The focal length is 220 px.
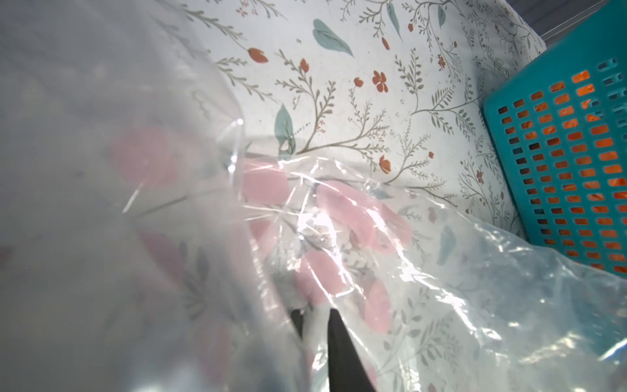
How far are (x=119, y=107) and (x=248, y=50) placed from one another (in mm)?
62

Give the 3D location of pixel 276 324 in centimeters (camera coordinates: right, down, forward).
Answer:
(-1.6, 5.1, 9.3)

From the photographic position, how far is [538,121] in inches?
8.04

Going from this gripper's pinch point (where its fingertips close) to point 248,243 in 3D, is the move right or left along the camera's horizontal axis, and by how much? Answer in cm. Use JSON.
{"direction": "left", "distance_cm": 2.8}

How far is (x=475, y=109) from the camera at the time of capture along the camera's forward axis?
241 millimetres

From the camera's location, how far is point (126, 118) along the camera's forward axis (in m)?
0.080

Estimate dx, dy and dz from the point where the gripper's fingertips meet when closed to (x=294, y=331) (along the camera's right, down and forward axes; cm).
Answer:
(-0.7, -0.4, -1.6)

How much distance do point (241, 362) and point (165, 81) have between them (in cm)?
10.9

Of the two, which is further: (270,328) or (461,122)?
(461,122)

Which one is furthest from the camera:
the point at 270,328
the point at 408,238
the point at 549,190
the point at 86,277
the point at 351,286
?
the point at 549,190

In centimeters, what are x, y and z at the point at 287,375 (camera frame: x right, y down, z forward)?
(-0.7, 4.8, 6.2)

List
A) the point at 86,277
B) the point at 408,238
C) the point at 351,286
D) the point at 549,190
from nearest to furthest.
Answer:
the point at 86,277 → the point at 351,286 → the point at 408,238 → the point at 549,190

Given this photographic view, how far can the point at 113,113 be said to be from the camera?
79mm

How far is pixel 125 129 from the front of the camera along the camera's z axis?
0.080 m

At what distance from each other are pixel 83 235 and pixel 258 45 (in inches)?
4.17

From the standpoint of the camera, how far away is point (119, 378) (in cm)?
6.8

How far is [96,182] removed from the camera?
73mm

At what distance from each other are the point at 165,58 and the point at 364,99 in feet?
0.369

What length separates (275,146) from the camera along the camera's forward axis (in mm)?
109

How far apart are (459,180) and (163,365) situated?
0.229m

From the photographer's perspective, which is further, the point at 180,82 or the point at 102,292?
the point at 180,82

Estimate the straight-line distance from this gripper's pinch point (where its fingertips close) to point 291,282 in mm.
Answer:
18

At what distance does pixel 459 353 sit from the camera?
154mm

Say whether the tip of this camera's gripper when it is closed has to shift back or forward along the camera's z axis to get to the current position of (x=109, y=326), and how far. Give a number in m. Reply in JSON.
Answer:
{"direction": "back", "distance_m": 0.026}

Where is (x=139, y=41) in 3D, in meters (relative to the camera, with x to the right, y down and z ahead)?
(-0.069, -0.057, 0.087)

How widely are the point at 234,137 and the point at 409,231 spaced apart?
121 millimetres

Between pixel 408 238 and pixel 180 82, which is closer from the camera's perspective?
pixel 180 82
